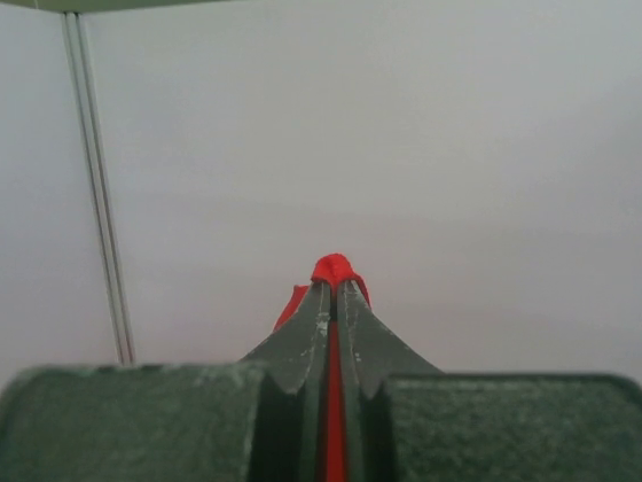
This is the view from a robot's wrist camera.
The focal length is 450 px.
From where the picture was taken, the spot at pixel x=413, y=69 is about 69.3 cm away.
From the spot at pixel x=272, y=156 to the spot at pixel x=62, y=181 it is 46.6 cm.
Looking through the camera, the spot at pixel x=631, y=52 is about 57.2 cm away.
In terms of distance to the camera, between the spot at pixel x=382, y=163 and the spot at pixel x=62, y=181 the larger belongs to the spot at pixel x=62, y=181.
